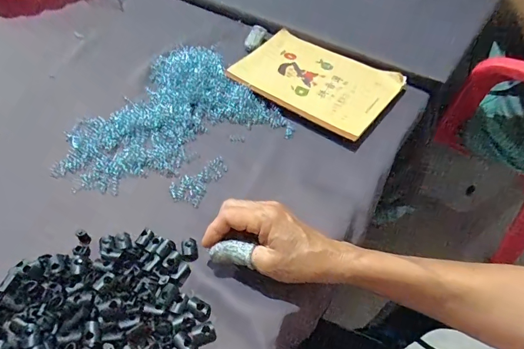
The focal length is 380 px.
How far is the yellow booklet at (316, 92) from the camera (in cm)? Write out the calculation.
Edge pixels: (226, 70), (405, 85)
Real size: about 24.6 cm
Size in the image = sqrt((405 - 226)^2 + (85 - 70)^2) = 180 px
Depth = focal length * real size / size in the image = 380 * 24.6 / 180 = 51.9 cm
